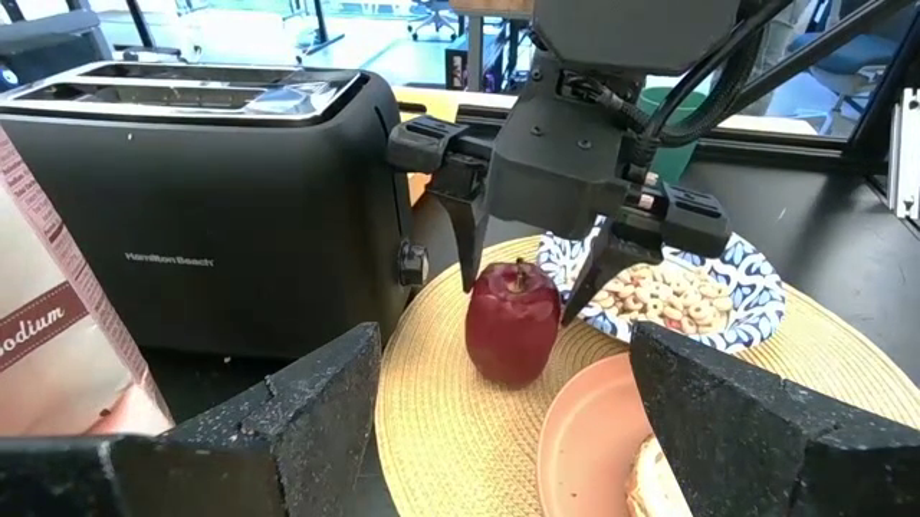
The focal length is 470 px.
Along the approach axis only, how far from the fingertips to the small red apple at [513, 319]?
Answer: 152 millimetres.
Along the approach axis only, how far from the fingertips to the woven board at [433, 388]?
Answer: 177 millimetres.
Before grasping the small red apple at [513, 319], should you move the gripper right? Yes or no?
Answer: Yes.
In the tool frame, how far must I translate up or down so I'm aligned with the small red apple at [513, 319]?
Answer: Down 71 millimetres.
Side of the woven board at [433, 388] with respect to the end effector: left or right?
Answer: Left.
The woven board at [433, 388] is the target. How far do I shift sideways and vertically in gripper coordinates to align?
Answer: Left 32 millimetres / down 136 millimetres.
